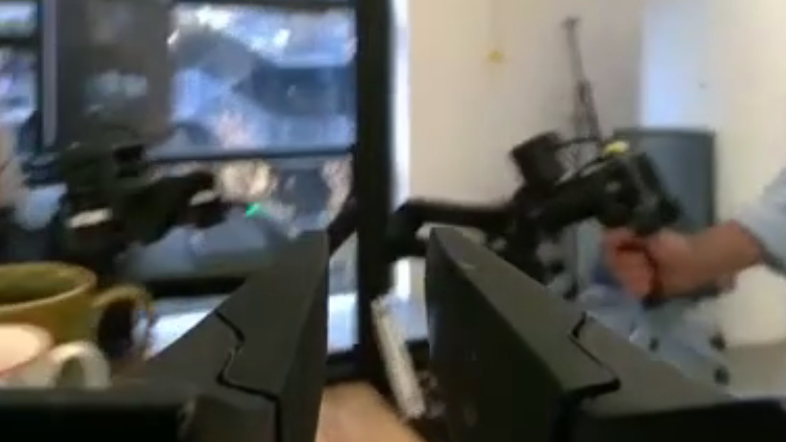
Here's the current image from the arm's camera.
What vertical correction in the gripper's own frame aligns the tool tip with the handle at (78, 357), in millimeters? The gripper's vertical error to the handle at (78, 357), expressed in its own frame, is 186mm down.
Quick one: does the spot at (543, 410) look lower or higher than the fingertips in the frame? The spot at (543, 410) is lower in the frame.
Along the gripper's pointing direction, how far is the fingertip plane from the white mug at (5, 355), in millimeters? About 199mm, forward only.
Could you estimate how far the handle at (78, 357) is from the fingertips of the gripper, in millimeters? roughly 320mm
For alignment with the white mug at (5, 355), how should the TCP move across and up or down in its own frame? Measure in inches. The alignment correction needed for the white mug at (5, 355) in gripper coordinates is 7.0in to the left and 6.8in down.
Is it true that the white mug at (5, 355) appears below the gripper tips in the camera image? Yes.
